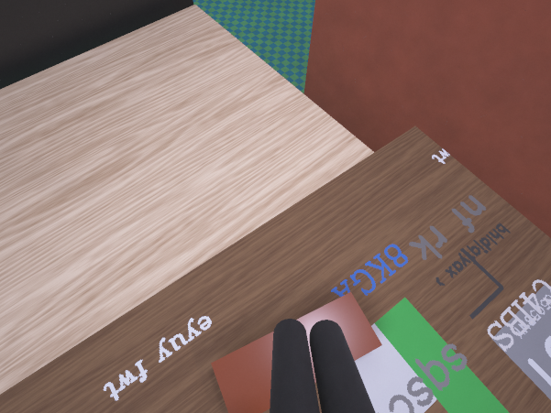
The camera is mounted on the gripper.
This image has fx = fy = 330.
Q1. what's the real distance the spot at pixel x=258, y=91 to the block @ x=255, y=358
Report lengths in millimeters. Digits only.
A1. 322

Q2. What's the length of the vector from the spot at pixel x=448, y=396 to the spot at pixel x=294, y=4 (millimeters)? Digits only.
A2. 2166

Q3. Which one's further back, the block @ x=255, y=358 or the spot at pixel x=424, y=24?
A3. spot at pixel x=424, y=24

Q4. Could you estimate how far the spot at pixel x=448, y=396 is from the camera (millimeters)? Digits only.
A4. 276

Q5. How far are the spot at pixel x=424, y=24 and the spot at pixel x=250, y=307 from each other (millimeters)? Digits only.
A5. 547

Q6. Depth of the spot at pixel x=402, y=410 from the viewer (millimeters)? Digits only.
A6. 271

